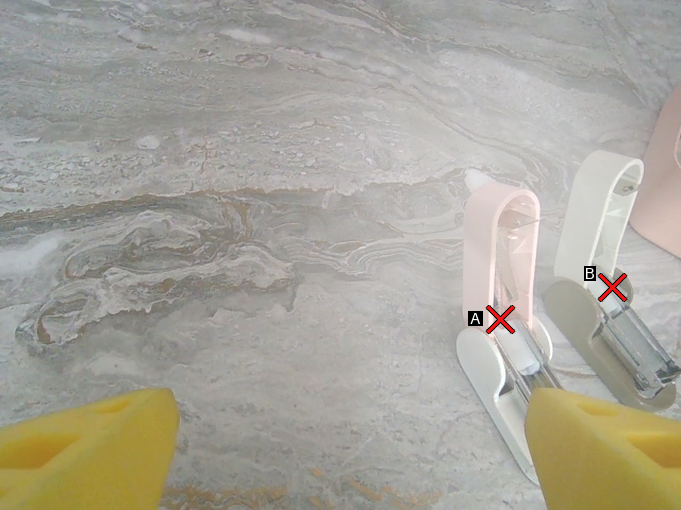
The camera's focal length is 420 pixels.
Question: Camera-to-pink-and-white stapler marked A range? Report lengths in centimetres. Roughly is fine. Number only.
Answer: 16

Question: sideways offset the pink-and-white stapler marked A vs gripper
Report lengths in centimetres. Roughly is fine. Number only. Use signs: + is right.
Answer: 6

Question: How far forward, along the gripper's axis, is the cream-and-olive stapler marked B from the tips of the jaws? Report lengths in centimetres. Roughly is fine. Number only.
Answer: 9

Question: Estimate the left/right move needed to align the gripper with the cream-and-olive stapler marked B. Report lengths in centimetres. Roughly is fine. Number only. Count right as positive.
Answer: 12

